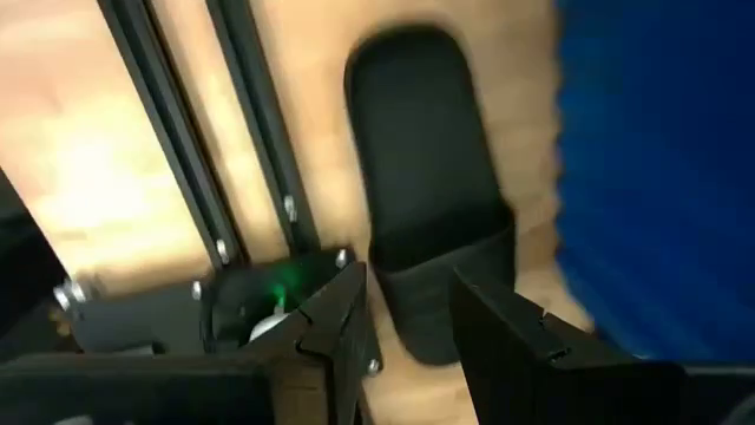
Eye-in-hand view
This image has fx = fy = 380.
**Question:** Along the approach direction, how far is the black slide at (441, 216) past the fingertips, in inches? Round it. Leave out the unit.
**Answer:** 6

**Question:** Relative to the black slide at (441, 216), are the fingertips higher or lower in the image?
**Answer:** lower

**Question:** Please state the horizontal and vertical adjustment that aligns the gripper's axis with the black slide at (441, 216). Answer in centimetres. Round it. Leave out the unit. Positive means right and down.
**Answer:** [3, 3]

